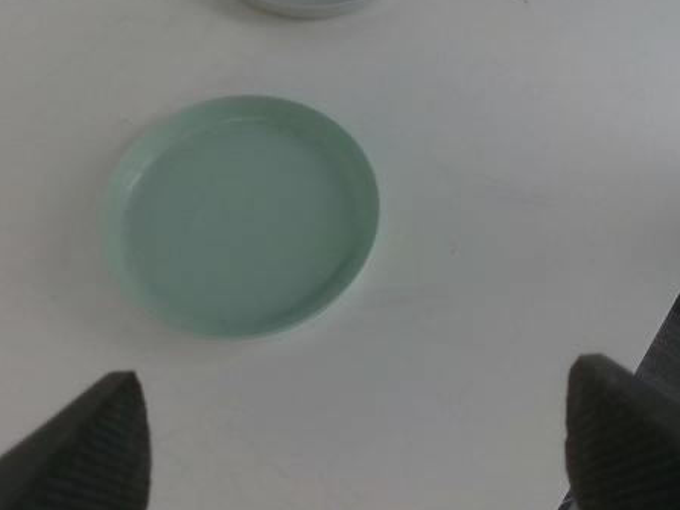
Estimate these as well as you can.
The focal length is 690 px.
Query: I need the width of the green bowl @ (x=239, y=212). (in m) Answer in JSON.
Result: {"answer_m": 0.193}
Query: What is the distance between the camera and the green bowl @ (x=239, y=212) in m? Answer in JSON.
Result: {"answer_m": 0.495}
